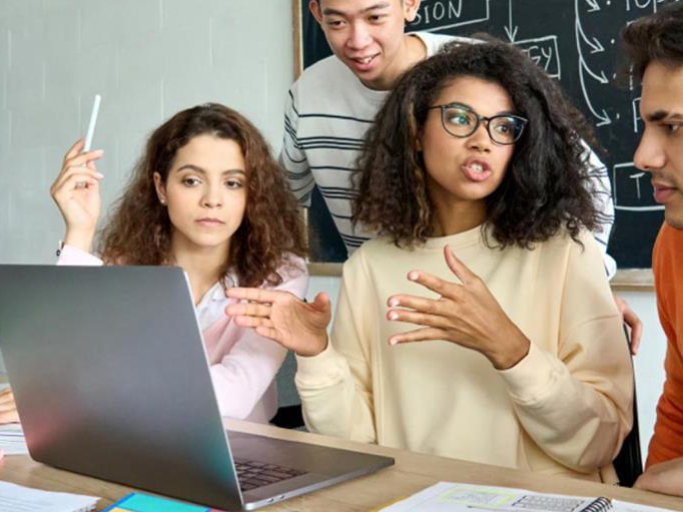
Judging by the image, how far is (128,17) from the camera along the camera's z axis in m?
3.73

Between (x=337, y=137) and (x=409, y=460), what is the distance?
3.49 feet

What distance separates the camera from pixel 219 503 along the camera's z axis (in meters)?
0.90

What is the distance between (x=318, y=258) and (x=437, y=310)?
185cm

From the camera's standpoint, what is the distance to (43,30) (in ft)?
13.7

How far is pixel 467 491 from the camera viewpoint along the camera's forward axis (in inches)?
35.9

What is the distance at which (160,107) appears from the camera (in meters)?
3.56

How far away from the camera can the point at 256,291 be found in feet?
3.99

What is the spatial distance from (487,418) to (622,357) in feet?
0.73

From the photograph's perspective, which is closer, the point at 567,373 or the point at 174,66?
the point at 567,373

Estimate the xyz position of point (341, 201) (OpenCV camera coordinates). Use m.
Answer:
(0.00, -0.12, 2.04)

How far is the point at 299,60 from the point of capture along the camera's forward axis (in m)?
3.02

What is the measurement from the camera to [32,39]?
424cm

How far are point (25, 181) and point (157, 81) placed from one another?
3.47ft

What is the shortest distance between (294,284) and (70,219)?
0.48 metres

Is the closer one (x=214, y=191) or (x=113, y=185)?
(x=214, y=191)

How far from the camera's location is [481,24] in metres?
2.58

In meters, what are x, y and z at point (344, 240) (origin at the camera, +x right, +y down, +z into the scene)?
(0.01, -0.04, 2.12)

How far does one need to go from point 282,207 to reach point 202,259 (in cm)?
19

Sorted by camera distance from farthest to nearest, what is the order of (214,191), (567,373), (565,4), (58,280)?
1. (565,4)
2. (214,191)
3. (567,373)
4. (58,280)

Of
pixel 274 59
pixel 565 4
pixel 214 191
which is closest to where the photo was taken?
pixel 214 191

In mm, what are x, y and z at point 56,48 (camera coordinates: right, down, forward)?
(-1297, -946, 4106)

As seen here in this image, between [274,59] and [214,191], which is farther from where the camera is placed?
[274,59]
